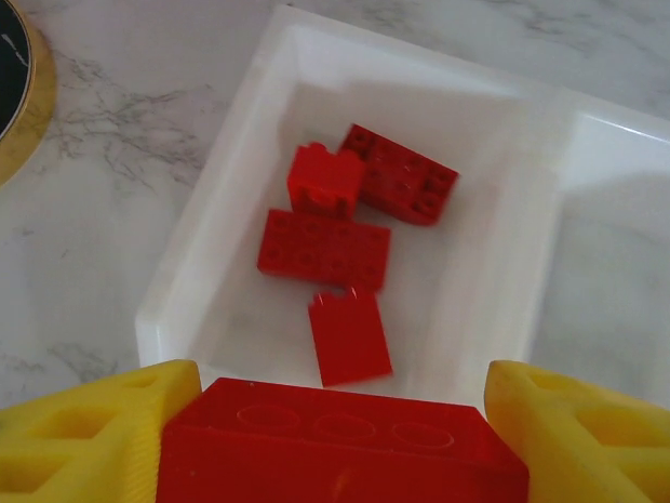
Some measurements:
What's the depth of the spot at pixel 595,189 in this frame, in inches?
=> 8
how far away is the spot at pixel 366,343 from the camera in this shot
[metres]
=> 0.19
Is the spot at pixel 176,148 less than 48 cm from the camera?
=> yes
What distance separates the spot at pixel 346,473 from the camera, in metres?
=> 0.06
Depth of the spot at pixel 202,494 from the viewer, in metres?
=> 0.06
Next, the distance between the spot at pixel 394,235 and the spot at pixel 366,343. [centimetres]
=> 7
